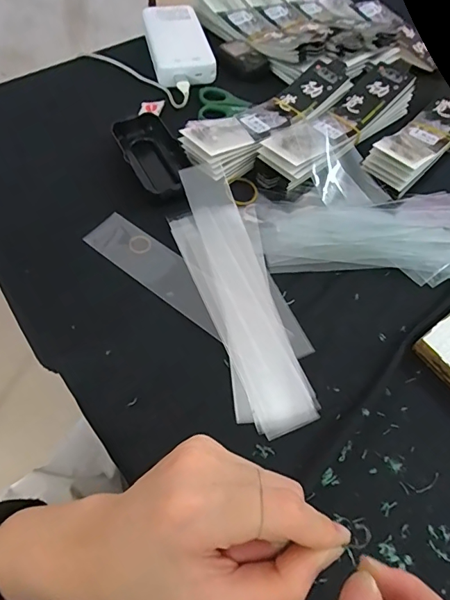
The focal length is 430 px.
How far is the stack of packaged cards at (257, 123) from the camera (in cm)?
45.1
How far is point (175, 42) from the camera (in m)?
0.507
